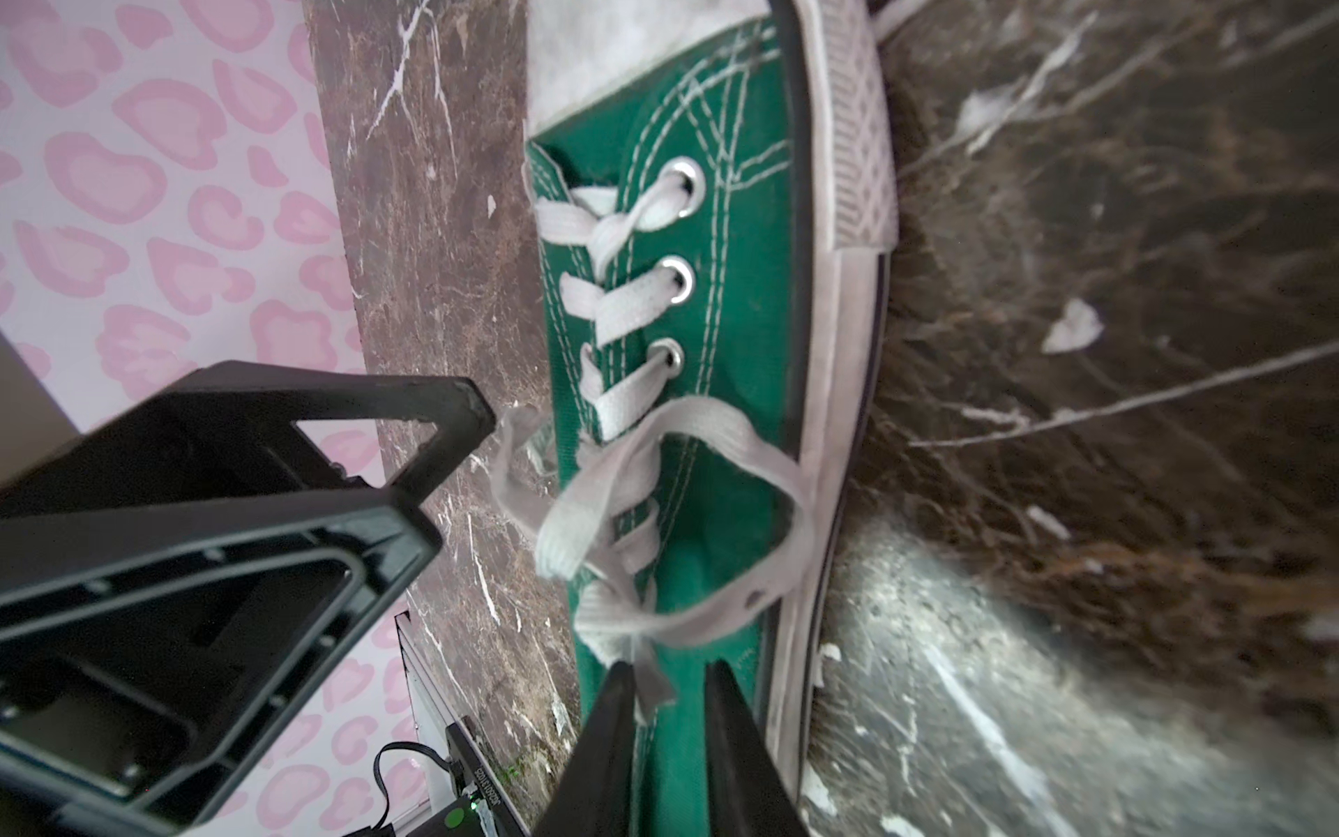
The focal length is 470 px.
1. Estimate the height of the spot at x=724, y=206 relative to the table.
3.1 cm
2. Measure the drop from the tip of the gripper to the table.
5.3 cm
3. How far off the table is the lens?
10.5 cm
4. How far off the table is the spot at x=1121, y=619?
0.0 cm
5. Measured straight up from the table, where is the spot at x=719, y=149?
3.3 cm
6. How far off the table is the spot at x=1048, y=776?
0.0 cm
